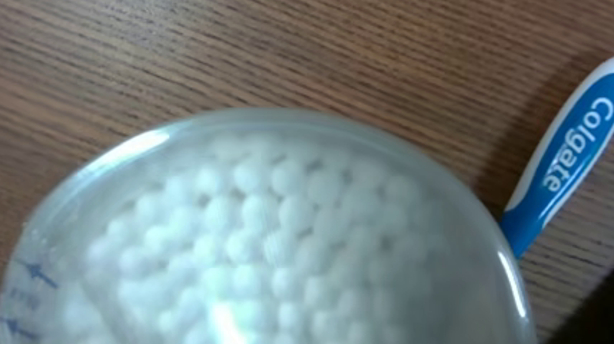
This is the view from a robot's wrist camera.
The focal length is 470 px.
which nearer pixel (x=10, y=89) vs pixel (x=118, y=304) - pixel (x=118, y=304)
which nearer pixel (x=131, y=72) vs pixel (x=267, y=333) - pixel (x=267, y=333)
which nearer pixel (x=190, y=247) vs pixel (x=441, y=144) - pixel (x=190, y=247)
pixel (x=593, y=334) depth - 14.9 centimetres
